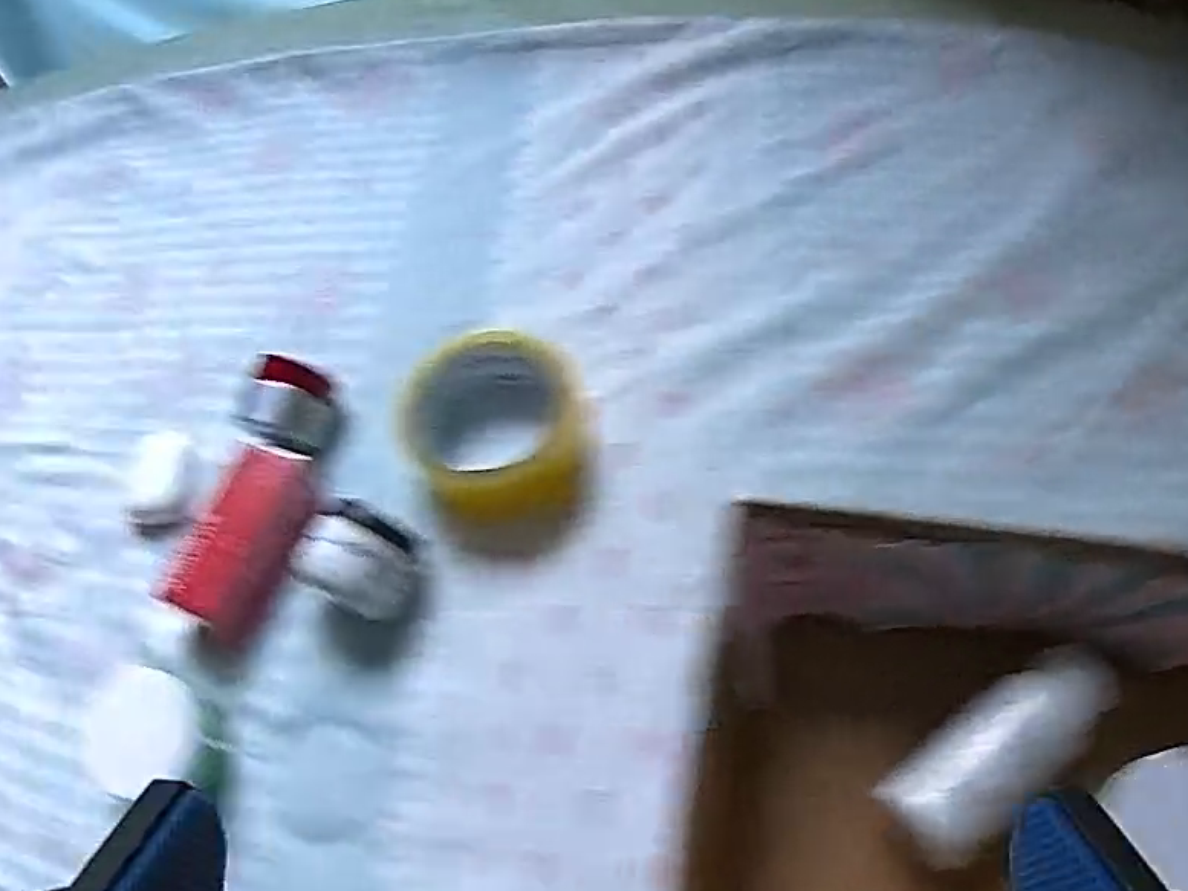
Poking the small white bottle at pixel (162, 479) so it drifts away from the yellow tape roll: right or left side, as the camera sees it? Right
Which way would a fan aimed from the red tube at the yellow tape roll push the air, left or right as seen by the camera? Right
